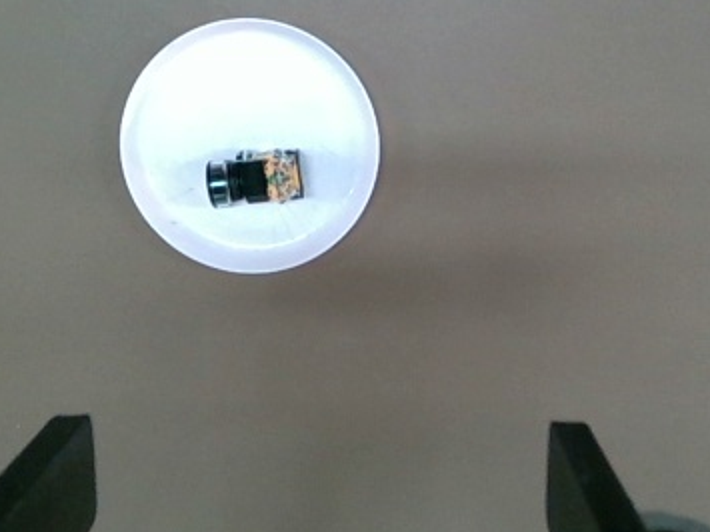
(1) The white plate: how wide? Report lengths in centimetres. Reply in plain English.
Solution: Side to side, the width of the white plate is about 18.5 centimetres.
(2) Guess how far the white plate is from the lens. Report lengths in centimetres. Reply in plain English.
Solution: The camera's distance to the white plate comes out to 56.3 centimetres.
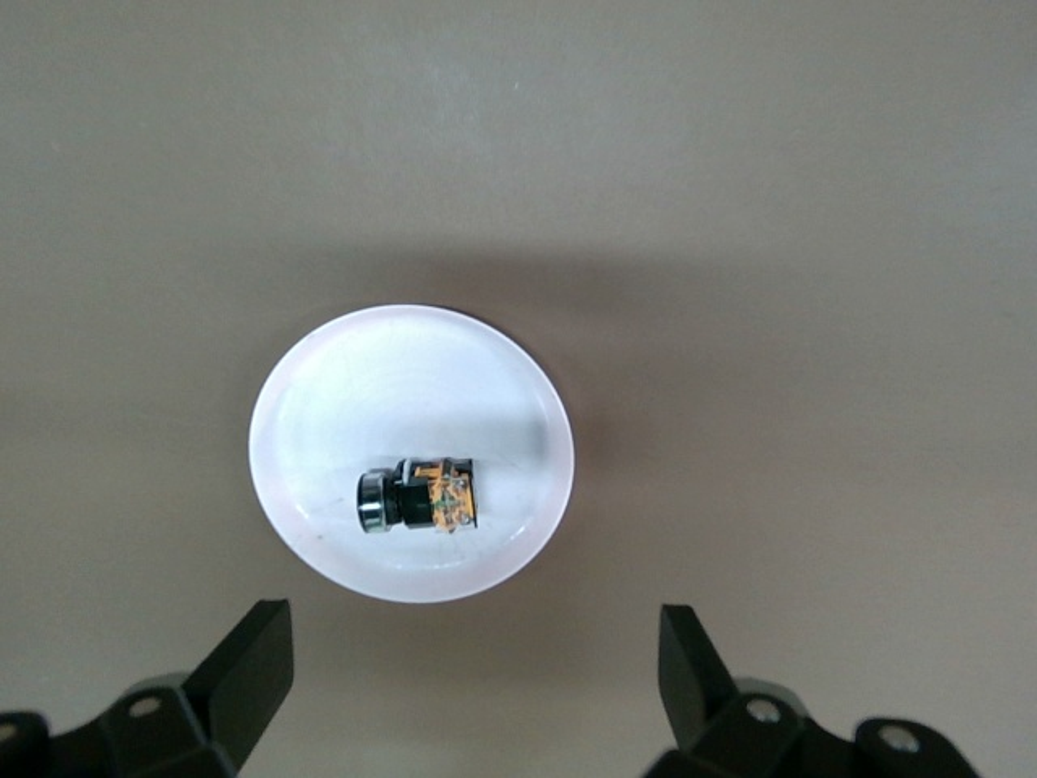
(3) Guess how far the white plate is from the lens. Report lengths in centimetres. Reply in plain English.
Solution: The camera's distance to the white plate comes out to 36.1 centimetres.
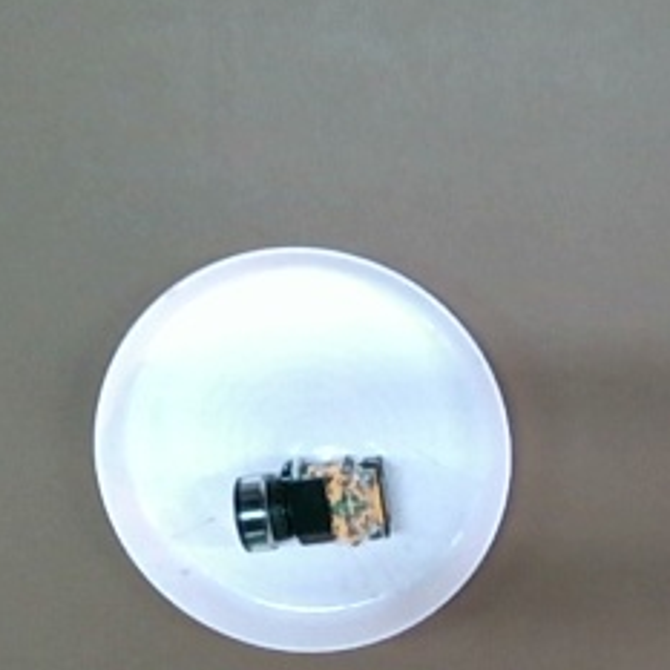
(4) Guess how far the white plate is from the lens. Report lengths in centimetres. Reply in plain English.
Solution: The camera's distance to the white plate comes out to 50.1 centimetres.
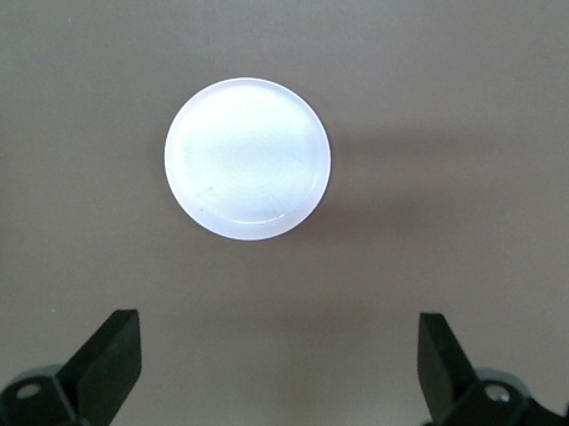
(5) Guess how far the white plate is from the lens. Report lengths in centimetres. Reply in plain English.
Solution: The camera's distance to the white plate comes out to 54.6 centimetres.
